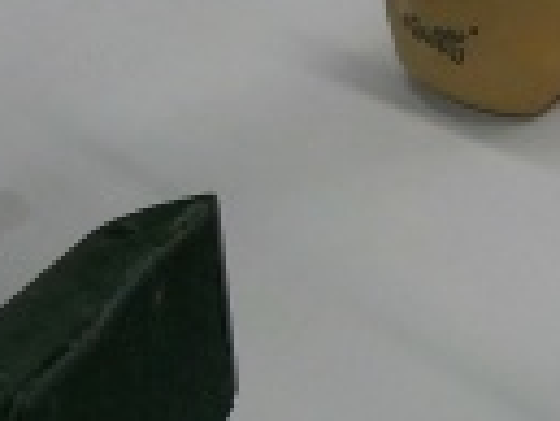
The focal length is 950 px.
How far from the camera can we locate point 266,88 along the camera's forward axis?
397 millimetres

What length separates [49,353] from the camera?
0.07 m

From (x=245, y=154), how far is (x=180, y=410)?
0.28 metres

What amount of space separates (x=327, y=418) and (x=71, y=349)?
19.6 cm

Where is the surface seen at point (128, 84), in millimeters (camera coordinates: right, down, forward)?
(-60, -53, 427)

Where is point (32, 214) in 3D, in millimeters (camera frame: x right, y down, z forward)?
(-84, 1, 372)

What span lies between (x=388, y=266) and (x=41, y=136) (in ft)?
0.58

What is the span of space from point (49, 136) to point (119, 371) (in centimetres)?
34.4

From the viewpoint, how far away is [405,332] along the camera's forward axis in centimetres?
27.6

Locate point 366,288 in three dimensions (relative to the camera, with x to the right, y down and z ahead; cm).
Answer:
(2.7, 2.4, 29.3)

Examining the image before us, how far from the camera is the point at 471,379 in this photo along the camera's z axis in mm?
256

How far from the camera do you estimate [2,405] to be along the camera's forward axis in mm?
67

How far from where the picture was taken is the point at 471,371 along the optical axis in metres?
0.26

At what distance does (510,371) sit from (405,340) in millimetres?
33

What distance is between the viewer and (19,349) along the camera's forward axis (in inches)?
2.89

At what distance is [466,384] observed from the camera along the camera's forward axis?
0.835ft

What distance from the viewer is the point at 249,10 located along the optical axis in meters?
0.45
